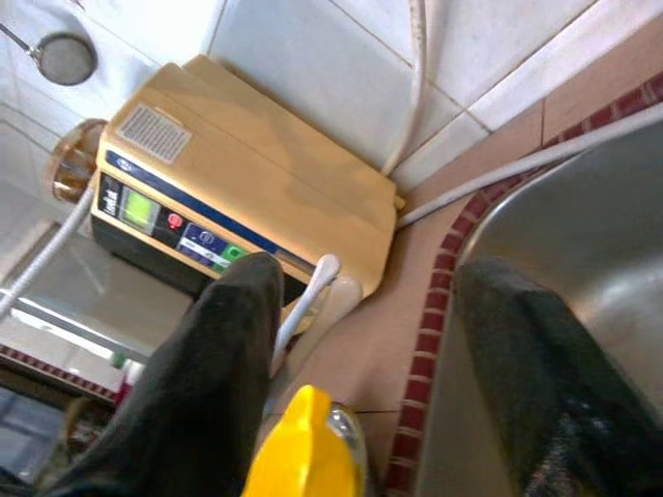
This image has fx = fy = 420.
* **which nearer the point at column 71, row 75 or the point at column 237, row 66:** point at column 237, row 66
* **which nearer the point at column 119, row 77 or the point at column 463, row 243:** point at column 463, row 243
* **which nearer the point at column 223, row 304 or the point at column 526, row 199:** point at column 223, row 304
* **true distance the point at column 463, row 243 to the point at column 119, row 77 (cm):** 48
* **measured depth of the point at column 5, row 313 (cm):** 44
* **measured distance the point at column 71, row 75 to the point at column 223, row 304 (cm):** 60
